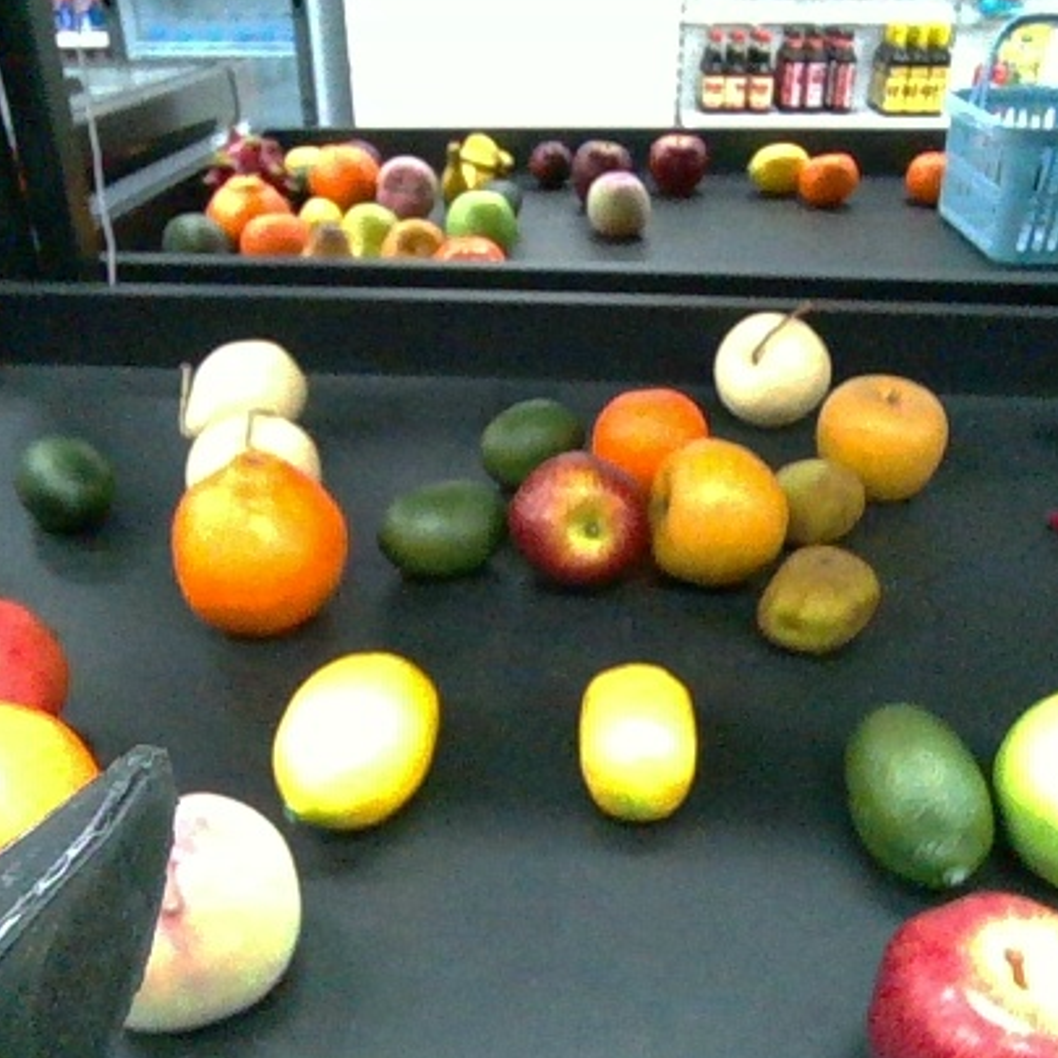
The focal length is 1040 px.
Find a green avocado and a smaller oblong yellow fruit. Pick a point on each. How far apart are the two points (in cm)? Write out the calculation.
Green avocado: at (918, 792), depth ~ 44.2 cm
Smaller oblong yellow fruit: at (638, 743), depth ~ 47.5 cm
Offset in the image plane ~ 11.7 cm
Depth offset = 47.5 - 44.2 = 3.3 cm
Straight-line distance = sqrt(offset in the image plane**2 + depth offset**2) = sqrt(11.7**2 + 3.3**2) = 12.2 cm
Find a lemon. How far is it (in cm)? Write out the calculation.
Pixel: (356, 737)
Opposite edges: (326, 830), (386, 652)
Span in pixels = sqrt((386 - 326)**2 + (830 - 652)**2) = 188 px
True span ~ 9.2 cm
Depth = focal length * true span / span in pixels = 1040 * 9.2 / 188 = 50.9 cm
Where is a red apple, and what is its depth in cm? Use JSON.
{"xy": [1007, 1035], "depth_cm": 31.2}
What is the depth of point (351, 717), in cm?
47.7
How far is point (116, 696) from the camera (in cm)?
56.9
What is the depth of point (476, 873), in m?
0.46
